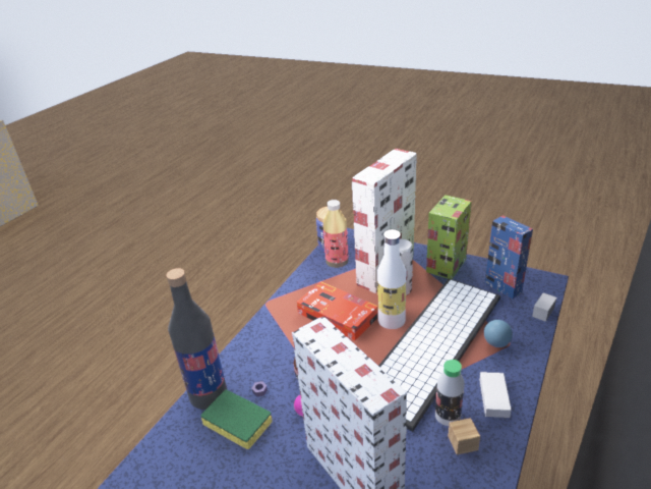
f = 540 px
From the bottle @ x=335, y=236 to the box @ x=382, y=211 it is 0.185 m.
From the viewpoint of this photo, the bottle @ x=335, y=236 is 1.356 m away.
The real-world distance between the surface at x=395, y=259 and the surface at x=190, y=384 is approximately 0.470 m.
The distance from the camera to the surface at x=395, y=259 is 1.116 m.
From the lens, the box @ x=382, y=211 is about 1.213 m away.
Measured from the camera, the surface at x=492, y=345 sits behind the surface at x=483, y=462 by 0.204 m.
